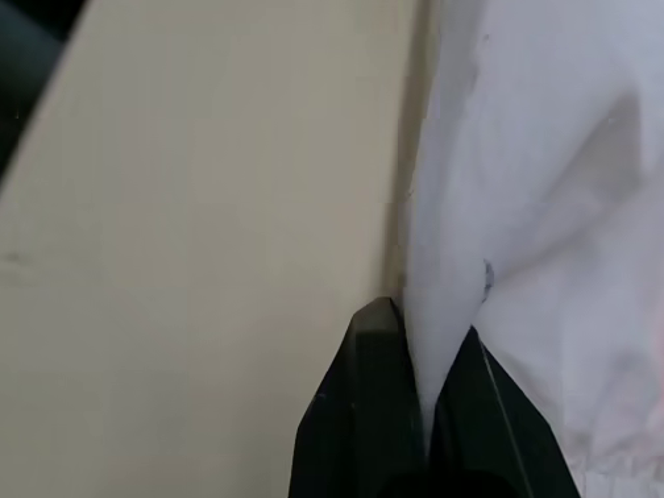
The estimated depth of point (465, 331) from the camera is 7 cm.
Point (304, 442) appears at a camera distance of 6 cm.
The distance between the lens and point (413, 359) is 7 cm.
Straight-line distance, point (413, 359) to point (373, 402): 1 cm.
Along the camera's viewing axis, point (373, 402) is 6 cm out.
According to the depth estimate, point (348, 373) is 7 cm from the camera.
